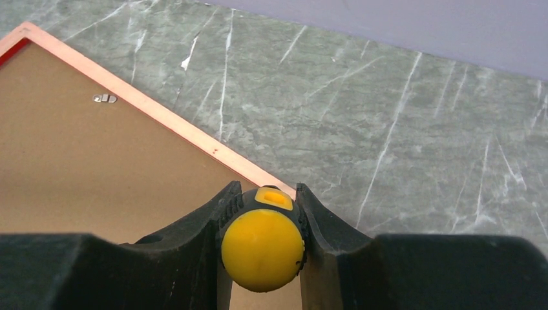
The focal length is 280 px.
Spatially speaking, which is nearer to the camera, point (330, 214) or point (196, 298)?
point (196, 298)

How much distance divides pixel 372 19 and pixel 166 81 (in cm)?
26.0

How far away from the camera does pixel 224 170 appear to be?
0.896ft

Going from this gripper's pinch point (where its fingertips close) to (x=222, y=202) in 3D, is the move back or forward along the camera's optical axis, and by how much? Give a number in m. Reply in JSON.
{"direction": "back", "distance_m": 0.039}

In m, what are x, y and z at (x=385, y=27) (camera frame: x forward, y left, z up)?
(0.351, -0.134, 0.159)

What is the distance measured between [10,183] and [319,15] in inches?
14.41

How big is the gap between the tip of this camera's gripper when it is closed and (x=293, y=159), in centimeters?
14.7

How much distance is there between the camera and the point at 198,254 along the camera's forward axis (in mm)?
74

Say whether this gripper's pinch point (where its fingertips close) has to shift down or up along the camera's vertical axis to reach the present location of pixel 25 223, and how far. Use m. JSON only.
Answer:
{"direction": "down", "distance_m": 0.042}

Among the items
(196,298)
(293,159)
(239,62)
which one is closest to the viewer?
(196,298)

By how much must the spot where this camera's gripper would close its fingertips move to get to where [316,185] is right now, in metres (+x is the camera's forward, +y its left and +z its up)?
(0.139, -0.045, -0.014)

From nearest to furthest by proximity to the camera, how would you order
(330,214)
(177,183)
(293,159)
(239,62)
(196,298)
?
(196,298) < (330,214) < (177,183) < (293,159) < (239,62)

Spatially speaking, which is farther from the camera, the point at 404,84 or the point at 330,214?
the point at 404,84

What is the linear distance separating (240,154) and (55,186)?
17.1 cm

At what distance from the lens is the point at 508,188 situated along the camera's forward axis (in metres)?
0.310

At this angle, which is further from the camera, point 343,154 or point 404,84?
point 404,84

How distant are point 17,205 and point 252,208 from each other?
0.266 m

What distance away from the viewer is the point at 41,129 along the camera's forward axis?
10.54 inches

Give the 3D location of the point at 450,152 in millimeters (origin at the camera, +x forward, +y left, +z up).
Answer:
(315, -195, 1)

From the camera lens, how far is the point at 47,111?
274 millimetres

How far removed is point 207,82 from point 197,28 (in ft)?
0.242

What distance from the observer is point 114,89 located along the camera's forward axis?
28.6 cm

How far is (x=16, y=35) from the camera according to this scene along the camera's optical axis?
0.962 feet

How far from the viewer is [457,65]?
35.4cm

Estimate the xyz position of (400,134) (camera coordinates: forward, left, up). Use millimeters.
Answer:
(316, -138, 22)

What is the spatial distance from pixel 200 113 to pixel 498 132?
348mm

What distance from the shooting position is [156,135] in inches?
10.91
